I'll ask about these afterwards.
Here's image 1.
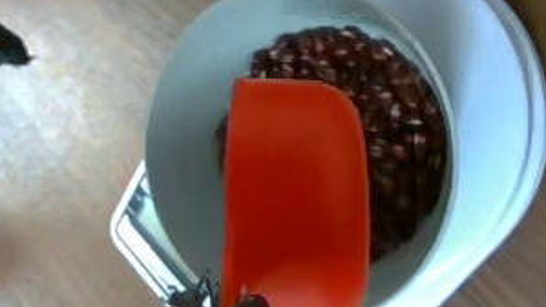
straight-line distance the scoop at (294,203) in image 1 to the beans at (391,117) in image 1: 11.6 cm
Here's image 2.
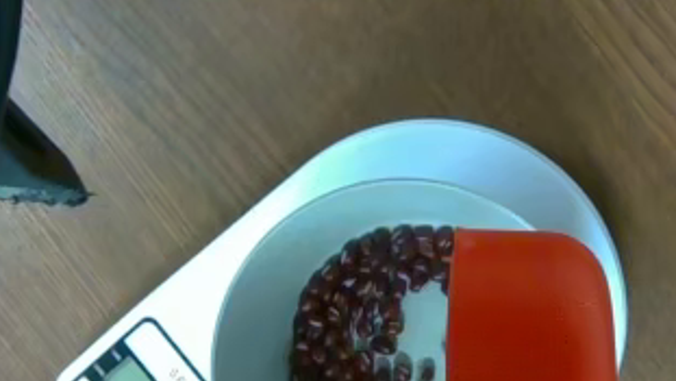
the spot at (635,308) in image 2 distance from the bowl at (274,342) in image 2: 14.8 cm
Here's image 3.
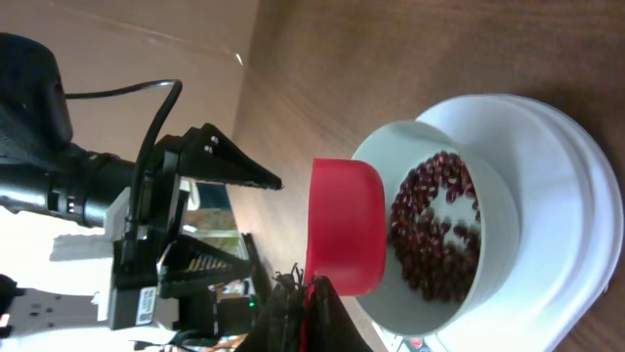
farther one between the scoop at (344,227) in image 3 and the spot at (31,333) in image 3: The spot at (31,333) in image 3
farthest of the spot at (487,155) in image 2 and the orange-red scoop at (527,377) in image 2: The spot at (487,155) in image 2
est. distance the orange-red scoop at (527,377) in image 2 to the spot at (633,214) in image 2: 19.4 cm
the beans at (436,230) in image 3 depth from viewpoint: 20.3 cm
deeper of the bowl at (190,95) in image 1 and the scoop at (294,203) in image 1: The bowl
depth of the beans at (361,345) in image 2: 25.6 cm
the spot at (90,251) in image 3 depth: 17.6 cm
